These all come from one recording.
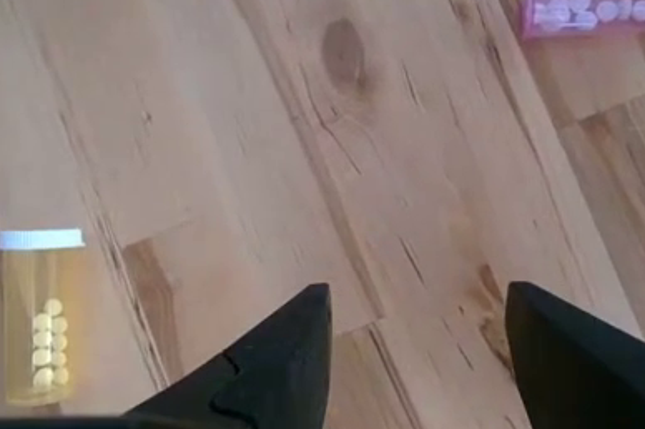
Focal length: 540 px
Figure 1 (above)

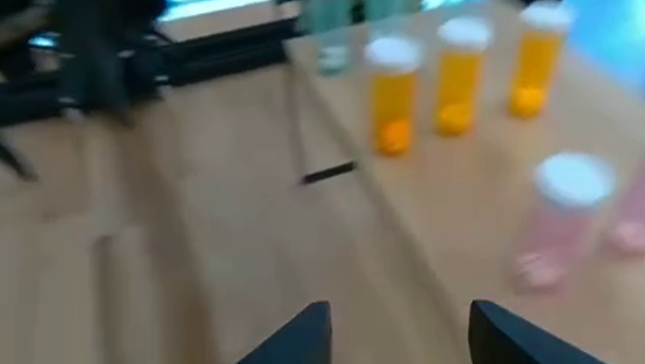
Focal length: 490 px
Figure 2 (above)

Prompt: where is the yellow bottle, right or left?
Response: Right.

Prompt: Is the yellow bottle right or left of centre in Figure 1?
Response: Left.

